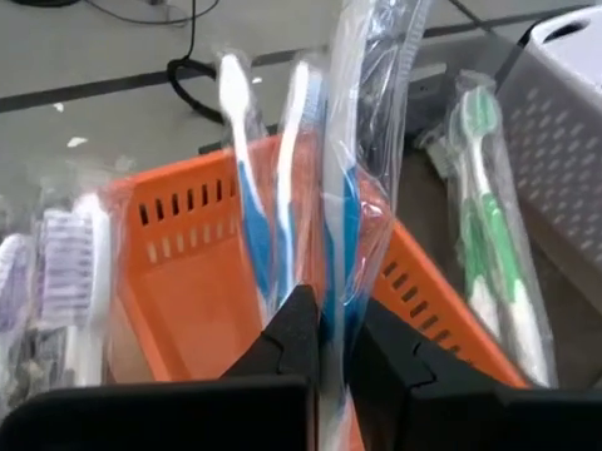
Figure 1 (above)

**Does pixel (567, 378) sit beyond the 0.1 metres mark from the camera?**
yep

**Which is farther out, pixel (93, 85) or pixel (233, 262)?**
pixel (93, 85)

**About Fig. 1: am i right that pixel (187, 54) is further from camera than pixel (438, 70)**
yep

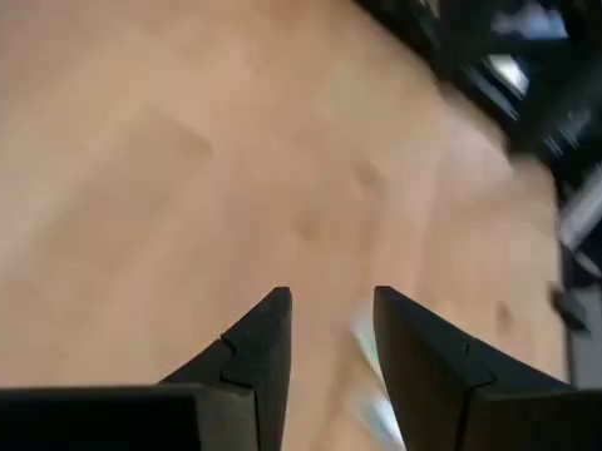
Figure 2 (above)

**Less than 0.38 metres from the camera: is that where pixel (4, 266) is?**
yep

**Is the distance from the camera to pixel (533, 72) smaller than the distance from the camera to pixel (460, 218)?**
yep

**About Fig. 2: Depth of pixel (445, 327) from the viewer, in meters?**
0.080

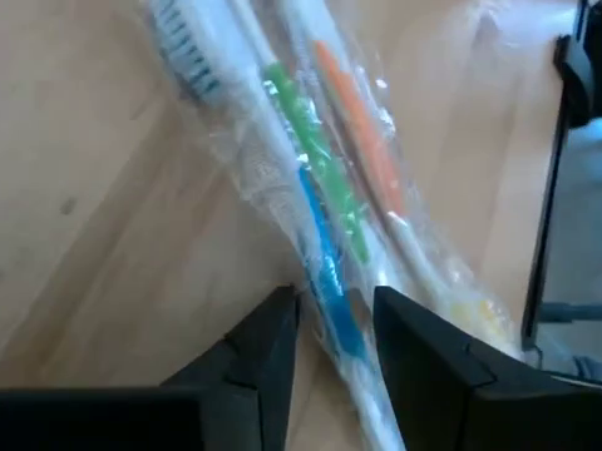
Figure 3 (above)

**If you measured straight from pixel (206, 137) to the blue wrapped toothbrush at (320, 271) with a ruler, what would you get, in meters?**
0.045

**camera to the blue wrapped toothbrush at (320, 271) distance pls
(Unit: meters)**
0.109

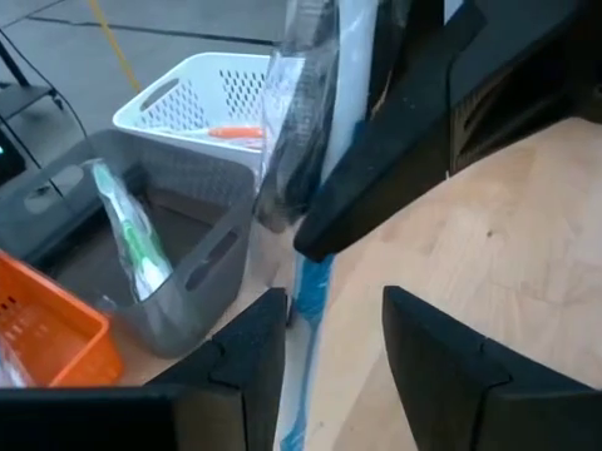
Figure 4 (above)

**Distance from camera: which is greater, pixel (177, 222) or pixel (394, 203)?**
pixel (177, 222)

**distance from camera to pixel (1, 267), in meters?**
0.315

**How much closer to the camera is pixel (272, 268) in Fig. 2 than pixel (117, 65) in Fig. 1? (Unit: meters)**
1.266

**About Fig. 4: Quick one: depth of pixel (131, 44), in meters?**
3.252

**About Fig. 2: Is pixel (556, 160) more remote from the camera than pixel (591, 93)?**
yep

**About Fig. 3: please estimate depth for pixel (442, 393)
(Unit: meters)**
0.067

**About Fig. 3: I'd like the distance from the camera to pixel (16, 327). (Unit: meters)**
0.070

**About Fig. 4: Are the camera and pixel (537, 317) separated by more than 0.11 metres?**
yep

